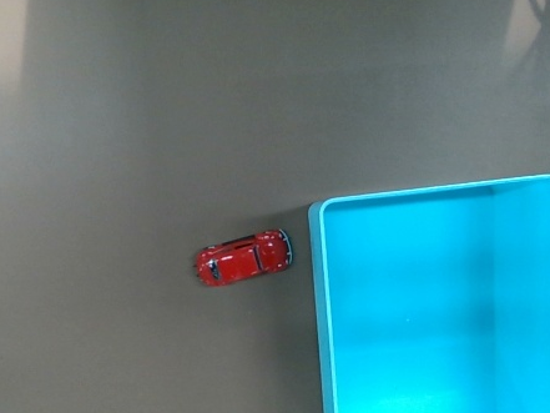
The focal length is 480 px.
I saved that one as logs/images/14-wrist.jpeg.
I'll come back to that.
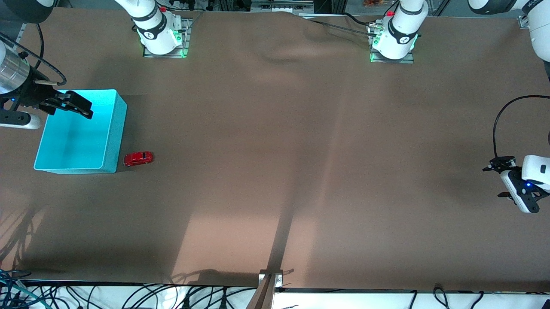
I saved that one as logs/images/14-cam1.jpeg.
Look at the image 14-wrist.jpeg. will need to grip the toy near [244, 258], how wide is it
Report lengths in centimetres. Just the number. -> 4.4
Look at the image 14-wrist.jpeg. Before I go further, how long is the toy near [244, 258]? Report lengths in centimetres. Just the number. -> 10.5
